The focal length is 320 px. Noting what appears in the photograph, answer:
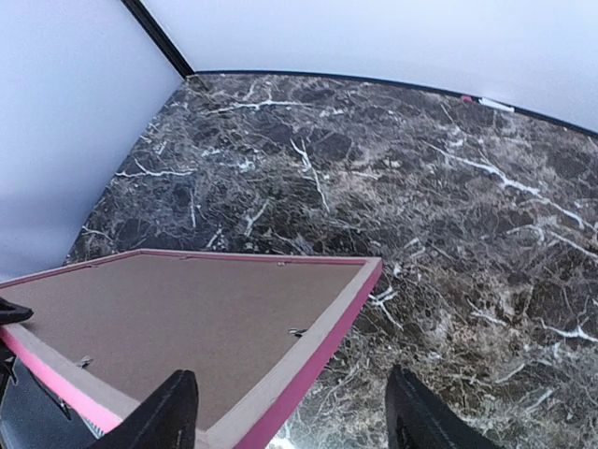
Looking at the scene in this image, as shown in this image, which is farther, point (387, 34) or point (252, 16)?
point (252, 16)

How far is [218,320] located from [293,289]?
0.075 meters

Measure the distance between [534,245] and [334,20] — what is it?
0.482 meters

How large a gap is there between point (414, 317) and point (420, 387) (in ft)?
1.026

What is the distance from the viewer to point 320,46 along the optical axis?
1.835 feet

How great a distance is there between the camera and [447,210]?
40.0 cm

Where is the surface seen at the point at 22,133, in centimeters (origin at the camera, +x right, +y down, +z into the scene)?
(-61.5, -21.0, 53.6)

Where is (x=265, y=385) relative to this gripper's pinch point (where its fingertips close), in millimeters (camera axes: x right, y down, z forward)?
(-11, 19, 36)

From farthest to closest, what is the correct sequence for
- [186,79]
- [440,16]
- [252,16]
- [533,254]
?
[186,79] → [252,16] → [440,16] → [533,254]

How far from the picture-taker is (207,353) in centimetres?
17.0

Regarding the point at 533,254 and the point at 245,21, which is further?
the point at 245,21

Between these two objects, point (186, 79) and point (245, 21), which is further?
point (186, 79)

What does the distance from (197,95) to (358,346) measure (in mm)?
685

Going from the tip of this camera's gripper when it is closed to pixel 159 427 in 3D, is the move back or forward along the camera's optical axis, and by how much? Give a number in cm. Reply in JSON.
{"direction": "back", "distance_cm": 2.9}

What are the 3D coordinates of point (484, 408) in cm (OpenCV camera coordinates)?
(22.3, 21.0, 27.9)

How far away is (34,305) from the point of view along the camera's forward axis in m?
0.241

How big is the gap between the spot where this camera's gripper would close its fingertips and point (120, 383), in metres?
0.103

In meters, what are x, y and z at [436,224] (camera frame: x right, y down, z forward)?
(0.196, -0.001, 0.398)

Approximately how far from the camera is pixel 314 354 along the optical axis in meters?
0.159

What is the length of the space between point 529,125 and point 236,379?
21.21 inches

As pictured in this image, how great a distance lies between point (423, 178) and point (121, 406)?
0.443 m

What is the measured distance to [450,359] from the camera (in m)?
0.320

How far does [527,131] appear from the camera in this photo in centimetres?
39.8

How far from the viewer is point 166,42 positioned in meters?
0.749

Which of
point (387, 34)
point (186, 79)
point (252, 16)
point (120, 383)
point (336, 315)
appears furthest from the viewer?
point (186, 79)

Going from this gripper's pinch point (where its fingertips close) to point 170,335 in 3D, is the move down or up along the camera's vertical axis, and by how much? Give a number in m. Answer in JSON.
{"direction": "down", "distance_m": 0.021}

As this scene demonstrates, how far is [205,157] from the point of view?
2.036 ft
